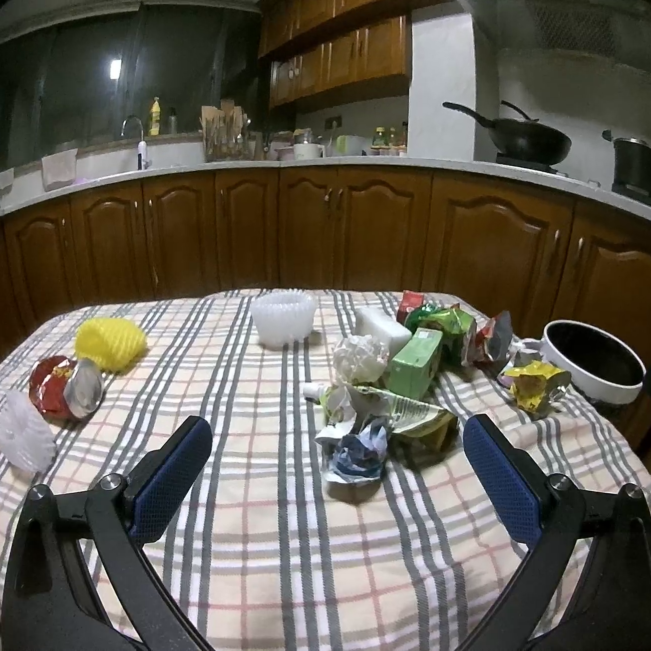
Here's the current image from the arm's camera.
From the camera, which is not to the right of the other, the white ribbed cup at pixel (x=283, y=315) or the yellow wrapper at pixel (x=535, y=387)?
the white ribbed cup

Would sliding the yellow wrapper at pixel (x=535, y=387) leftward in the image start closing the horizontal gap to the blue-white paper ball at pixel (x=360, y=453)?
yes

